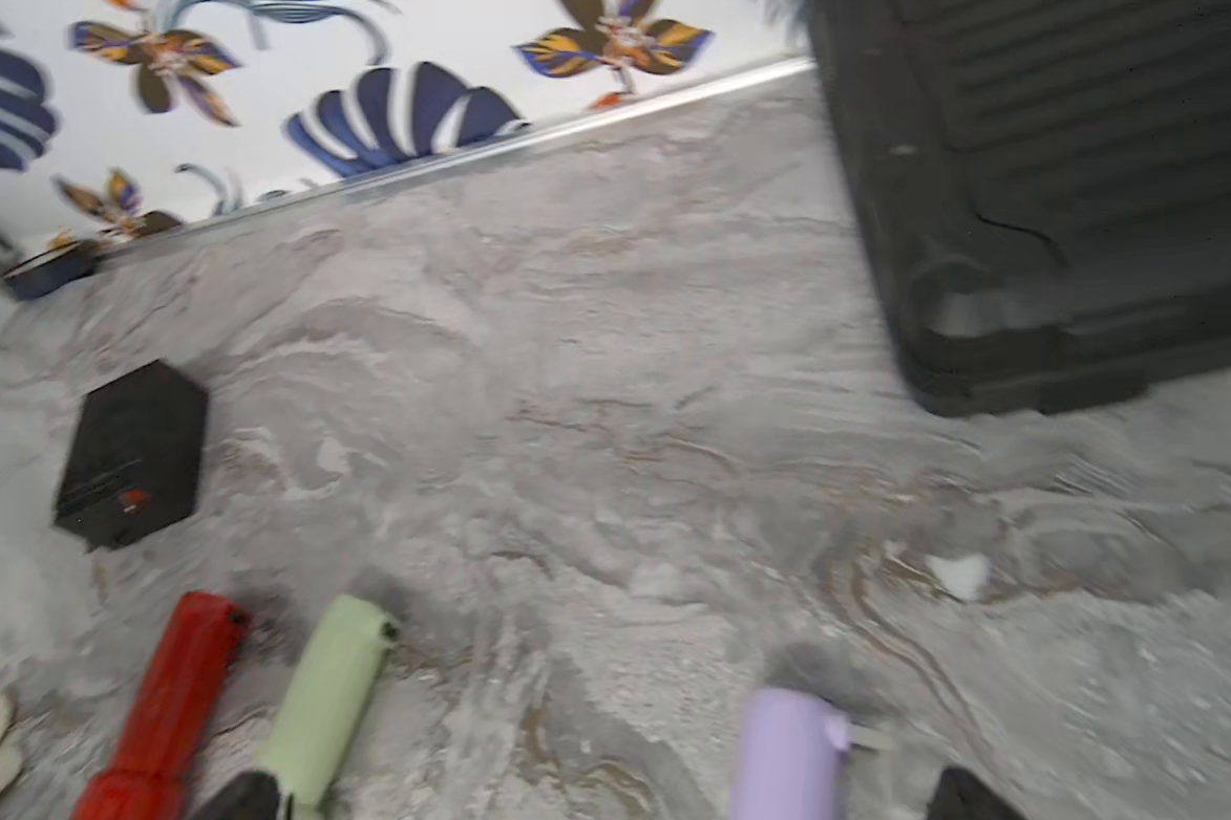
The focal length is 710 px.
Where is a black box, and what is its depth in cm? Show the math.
Pixel: (138, 445)
Opposite edges: (74, 439), (198, 473)
Span in the image = √((198 − 74)² + (473 − 439)²) = 129 px
Physical span ≈ 8.2 cm
Distance = focal length × physical span / span in the image = 710 × 8.2 / 129 = 45.1 cm
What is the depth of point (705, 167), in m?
0.454
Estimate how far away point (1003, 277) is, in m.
0.258
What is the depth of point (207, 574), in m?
0.443
